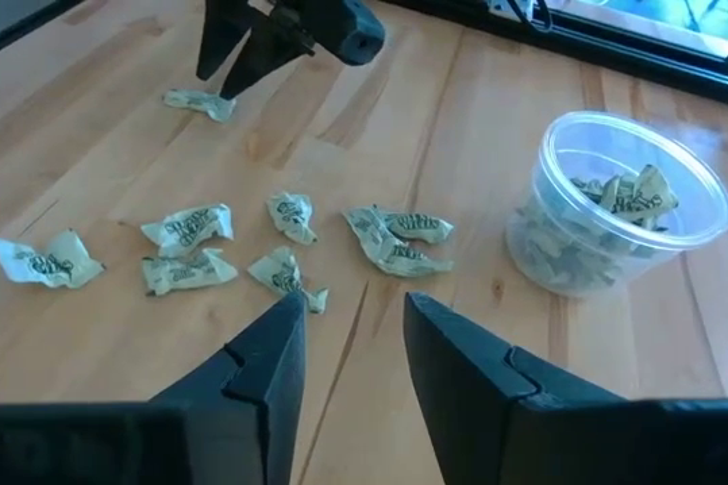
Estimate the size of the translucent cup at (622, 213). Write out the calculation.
Physical size ≈ 10.9 cm
Edges: (589, 292), (657, 133)
Size in pixels = √((657 − 589)² + (292 − 133)²) = 173 px
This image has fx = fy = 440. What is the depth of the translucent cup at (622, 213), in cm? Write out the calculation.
Distance = focal length × physical size / size in pixels = 440 × 10.9 / 173 = 27.7 cm
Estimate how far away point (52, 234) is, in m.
0.270
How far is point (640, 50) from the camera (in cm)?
50.0
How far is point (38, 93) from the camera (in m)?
0.347
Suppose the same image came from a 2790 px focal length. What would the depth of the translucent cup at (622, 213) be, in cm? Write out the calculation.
Distance = focal length × physical size / size in pixels = 2790 × 10.9 / 173 = 175.8 cm
